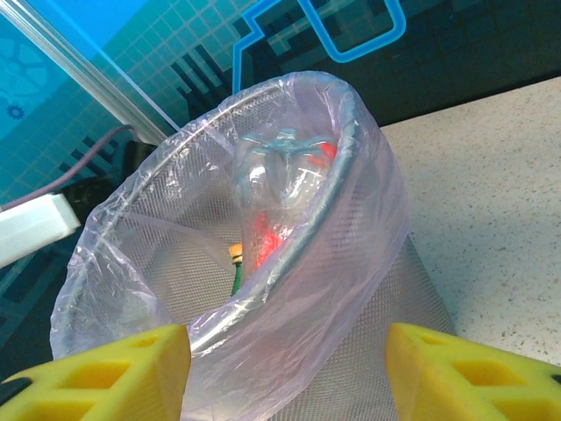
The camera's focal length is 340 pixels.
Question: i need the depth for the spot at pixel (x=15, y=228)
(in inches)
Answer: approximately 15.4 inches

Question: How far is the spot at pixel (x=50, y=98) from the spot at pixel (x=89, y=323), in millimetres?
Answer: approximately 704 millimetres

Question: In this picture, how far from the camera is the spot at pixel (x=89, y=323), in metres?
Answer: approximately 0.250 metres

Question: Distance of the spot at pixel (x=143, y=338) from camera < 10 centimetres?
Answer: yes

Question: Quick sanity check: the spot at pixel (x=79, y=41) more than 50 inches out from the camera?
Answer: no

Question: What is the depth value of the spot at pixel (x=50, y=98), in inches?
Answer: approximately 29.4 inches

